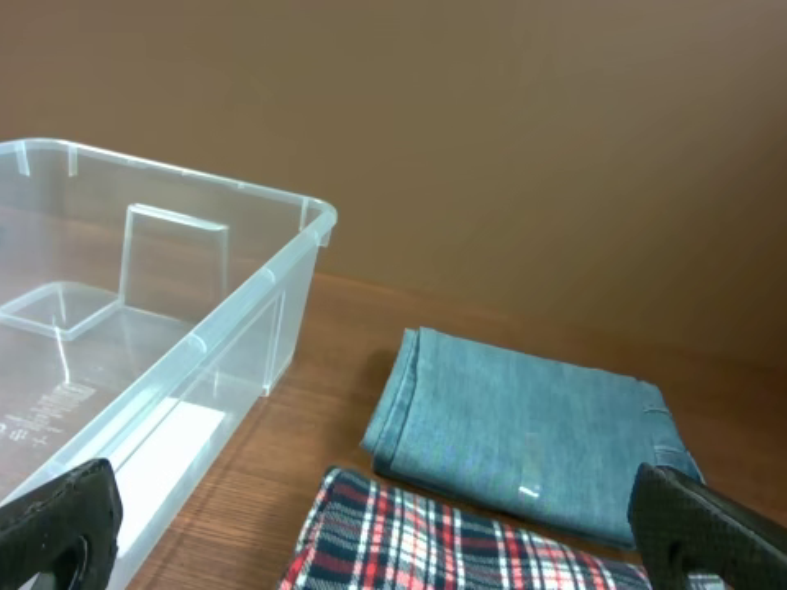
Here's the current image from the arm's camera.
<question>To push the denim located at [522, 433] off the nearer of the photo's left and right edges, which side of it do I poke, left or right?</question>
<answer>left</answer>
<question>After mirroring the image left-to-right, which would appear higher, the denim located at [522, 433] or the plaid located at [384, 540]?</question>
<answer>the denim</answer>
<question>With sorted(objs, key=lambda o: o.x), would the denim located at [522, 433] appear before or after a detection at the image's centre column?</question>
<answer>after</answer>
